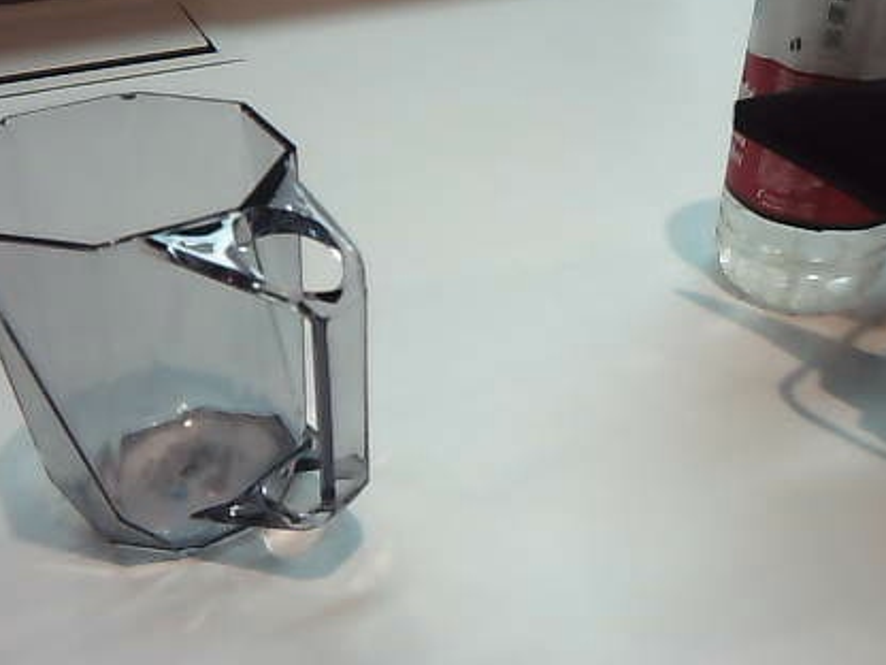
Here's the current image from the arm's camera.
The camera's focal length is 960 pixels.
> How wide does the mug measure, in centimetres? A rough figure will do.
9
